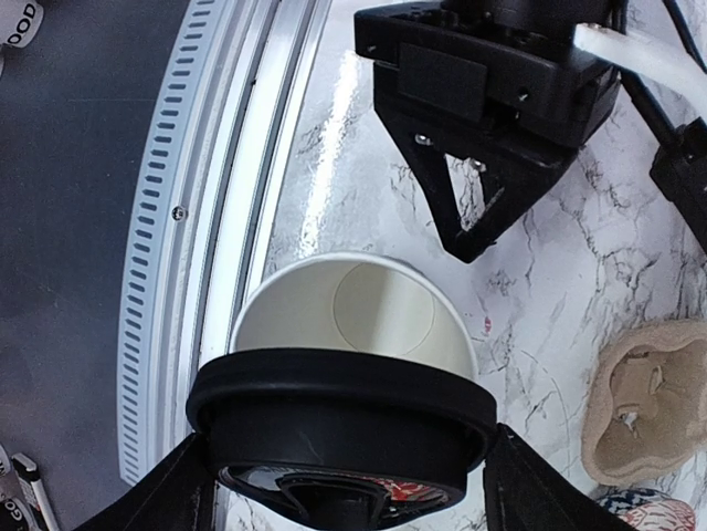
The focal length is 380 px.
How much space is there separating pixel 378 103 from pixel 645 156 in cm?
19.8

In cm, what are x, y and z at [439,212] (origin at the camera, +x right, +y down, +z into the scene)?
(3.8, -2.0, 14.9)

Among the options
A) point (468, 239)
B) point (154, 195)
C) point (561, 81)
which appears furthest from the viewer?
point (154, 195)

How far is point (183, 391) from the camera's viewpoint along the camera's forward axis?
272mm

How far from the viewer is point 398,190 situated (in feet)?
0.737

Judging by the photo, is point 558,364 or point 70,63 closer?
point 558,364

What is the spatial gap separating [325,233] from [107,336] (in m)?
0.219

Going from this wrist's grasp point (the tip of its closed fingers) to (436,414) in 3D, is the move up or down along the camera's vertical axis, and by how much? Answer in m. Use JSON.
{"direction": "up", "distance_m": 0.021}

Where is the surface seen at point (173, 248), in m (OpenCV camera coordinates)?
(-0.126, -0.011, 0.264)

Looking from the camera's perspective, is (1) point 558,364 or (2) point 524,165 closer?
(2) point 524,165

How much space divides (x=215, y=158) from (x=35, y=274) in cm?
25.4

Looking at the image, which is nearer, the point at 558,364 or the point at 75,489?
the point at 558,364

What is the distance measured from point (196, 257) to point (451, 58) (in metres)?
0.229

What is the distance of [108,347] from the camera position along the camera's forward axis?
0.945 ft

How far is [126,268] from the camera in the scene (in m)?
0.276

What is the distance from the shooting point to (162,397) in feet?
0.911

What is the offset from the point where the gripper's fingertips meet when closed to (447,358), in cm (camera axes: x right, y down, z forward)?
(5.8, 0.3, 11.5)

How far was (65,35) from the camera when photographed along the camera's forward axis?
28.5 cm

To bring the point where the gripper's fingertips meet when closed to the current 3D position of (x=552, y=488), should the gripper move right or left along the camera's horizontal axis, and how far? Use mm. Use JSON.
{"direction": "right", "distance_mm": 41}

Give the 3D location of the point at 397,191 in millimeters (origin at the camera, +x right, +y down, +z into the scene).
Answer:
(31, -43, 225)

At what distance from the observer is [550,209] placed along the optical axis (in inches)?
8.10

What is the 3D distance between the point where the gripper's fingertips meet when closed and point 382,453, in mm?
32

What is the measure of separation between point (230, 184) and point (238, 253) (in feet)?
0.159

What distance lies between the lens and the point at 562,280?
207 millimetres

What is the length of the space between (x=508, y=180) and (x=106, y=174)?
1.014ft

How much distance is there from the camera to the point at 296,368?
7.0 centimetres

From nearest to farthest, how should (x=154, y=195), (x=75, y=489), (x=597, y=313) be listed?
1. (x=597, y=313)
2. (x=154, y=195)
3. (x=75, y=489)
